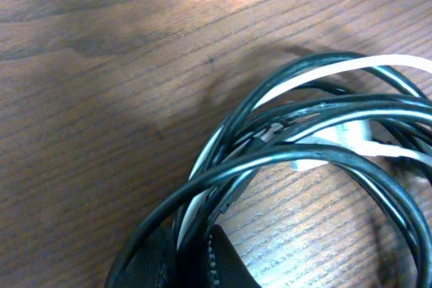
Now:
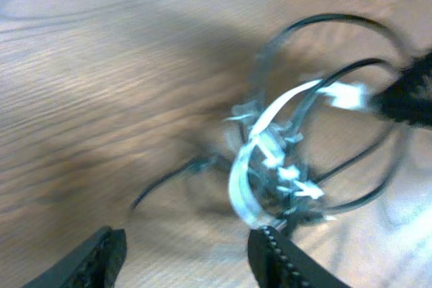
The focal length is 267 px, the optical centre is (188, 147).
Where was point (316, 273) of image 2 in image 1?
on the gripper
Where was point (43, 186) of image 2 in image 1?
[87, 19]
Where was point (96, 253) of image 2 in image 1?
on the gripper
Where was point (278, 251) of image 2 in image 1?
on the gripper
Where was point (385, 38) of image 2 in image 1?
out of view
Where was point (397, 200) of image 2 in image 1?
out of view
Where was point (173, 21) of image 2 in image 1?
out of view
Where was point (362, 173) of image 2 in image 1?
out of view
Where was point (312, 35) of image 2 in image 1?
out of view
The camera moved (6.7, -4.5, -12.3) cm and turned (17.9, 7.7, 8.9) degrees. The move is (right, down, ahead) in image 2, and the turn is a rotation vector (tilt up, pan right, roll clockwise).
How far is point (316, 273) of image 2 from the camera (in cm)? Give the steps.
In image 1: it moves with the camera, so can't triangulate
Depth ≈ 6.2 cm
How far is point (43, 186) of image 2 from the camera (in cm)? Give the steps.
In image 1: (87, 19)
Lens distortion: small
Without the rotation = (87, 19) rotated by (-17.9, -7.7, -8.9) degrees = (42, 125)
Shift in y = 125 - 186 = -61 px
Pixels from centre = 125 - 147 = -22 px
Depth = (focal length * move down - pixels from centre * move ahead) / shift = (267 * (-4.5) - (-22) * (-12.3)) / (-61) = (-1201.5 - 270.6) / (-61) = -1472.1 / (-61) = 24.1 cm
